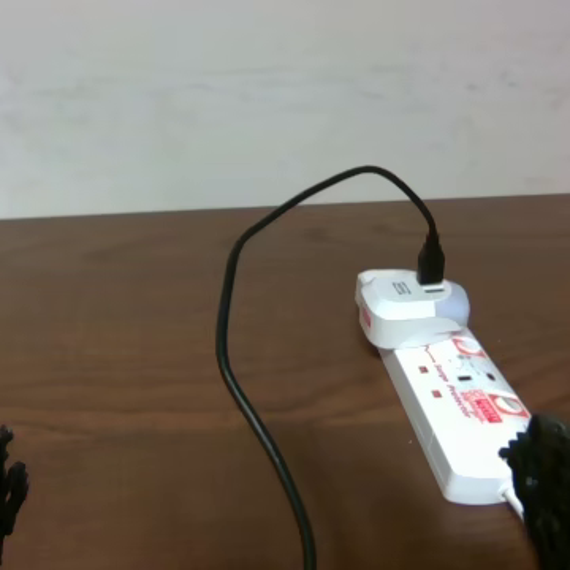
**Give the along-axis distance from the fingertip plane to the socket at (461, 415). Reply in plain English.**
In the gripper's forward direction, the gap from the tips to the socket at (461, 415) measures 16.6 centimetres.

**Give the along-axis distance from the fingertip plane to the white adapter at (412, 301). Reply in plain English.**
In the gripper's forward direction, the gap from the tips to the white adapter at (412, 301) measures 22.6 centimetres.

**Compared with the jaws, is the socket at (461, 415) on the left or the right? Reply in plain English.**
The socket at (461, 415) lies to the gripper's right.

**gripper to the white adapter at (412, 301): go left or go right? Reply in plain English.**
Relative to the gripper, the white adapter at (412, 301) is on the right.

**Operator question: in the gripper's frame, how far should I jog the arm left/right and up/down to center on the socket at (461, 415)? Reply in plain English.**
To center the socket at (461, 415) on the tool axis, the gripper moves 12.2 centimetres right and 12.1 centimetres down.

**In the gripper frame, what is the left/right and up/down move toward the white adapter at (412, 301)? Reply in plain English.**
To center the white adapter at (412, 301) on the tool axis, the gripper moves 10.4 centimetres right and 7.8 centimetres down.

